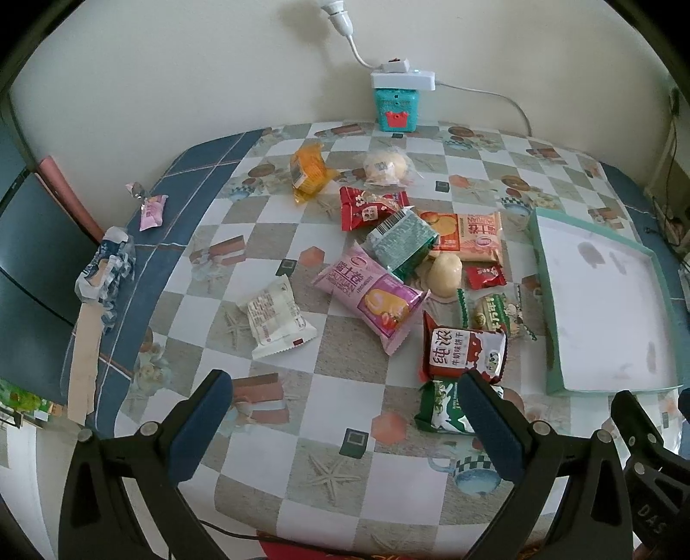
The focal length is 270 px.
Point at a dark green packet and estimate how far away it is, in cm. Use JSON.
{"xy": [403, 239], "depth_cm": 25.5}
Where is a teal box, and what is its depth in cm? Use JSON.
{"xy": [396, 108], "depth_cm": 38.8}
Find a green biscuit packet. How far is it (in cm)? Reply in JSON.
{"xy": [439, 409], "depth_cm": 18.5}
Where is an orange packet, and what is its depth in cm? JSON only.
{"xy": [469, 236], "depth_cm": 25.8}
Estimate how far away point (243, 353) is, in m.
0.260
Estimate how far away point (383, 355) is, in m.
0.241
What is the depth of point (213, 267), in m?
0.326
